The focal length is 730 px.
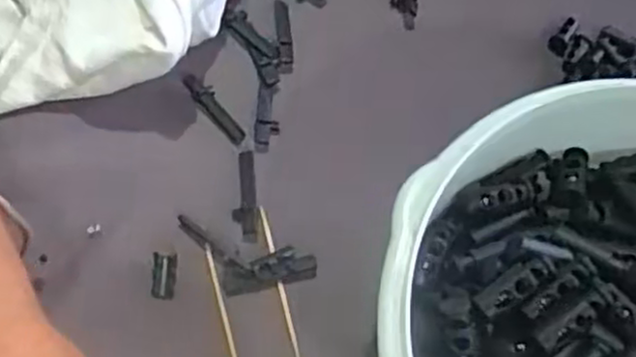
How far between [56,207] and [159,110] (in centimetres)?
5.7

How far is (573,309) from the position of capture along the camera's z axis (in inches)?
8.34

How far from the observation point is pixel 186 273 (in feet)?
0.90

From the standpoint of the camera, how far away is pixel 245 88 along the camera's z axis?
30.7cm

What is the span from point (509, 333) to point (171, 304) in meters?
0.12

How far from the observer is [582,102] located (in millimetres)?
234

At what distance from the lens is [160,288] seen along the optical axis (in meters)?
0.27

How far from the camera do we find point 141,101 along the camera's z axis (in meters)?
0.30

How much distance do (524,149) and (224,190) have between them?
0.374 ft

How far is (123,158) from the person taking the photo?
293 millimetres

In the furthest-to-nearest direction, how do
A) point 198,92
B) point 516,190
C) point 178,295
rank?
1. point 198,92
2. point 178,295
3. point 516,190

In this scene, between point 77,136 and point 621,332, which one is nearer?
point 621,332

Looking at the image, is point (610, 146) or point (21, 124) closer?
point (610, 146)

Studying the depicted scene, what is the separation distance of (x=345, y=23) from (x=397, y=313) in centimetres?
16.6

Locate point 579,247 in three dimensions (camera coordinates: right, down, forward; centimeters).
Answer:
(8.1, 2.1, 23.1)

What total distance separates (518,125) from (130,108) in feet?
0.52

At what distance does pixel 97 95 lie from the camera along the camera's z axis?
0.30 meters

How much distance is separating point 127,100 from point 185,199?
0.05 meters

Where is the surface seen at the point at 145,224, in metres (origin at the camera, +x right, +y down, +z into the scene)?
(-0.066, 0.018, 0.280)

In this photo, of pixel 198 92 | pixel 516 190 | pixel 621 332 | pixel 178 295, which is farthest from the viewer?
pixel 198 92

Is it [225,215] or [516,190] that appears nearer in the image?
[516,190]

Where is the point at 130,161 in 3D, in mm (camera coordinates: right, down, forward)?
(-76, -7, 293)

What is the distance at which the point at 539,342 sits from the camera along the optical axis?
21.3cm
